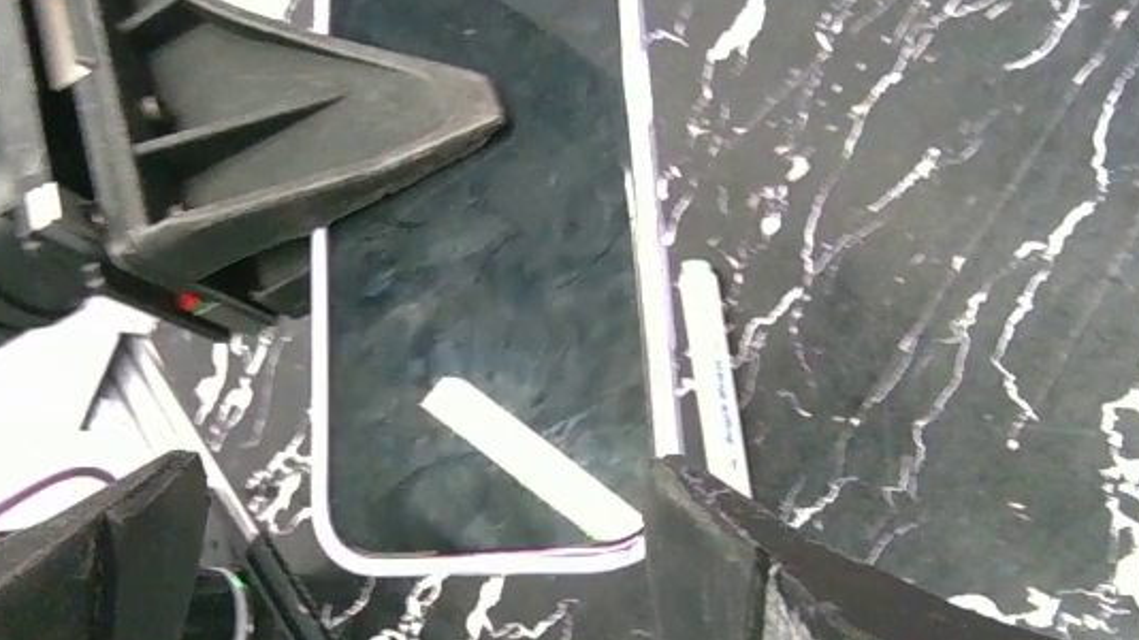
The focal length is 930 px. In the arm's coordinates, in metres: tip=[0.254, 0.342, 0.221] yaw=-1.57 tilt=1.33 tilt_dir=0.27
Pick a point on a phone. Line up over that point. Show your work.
Phone: at (495, 408)
Where the gripper would land: (561, 499)
Offset right in the picture: about -0.010 m
Offset up in the picture: about 0.019 m
Picture right, in the arm's axes = (cos(yaw), sin(yaw)) = (cos(-1.57), sin(-1.57)) = (0.001, -1.000)
Picture up, in the arm's axes = (-sin(yaw), cos(yaw)) = (1.000, 0.001)
Move = offset right * picture right + offset up * picture up = -0.010 * (0.001, -1.000) + 0.019 * (1.000, 0.001) = (0.019, 0.010) m
Goal = tip + move = (0.254, 0.342) + (0.019, 0.010) = (0.273, 0.352) m
Length of the move = sqrt(0.019^2 + 0.010^2) = 0.021 m
Lined up before the move (within 0.02 m)? 0.021 >= 0.02, so no
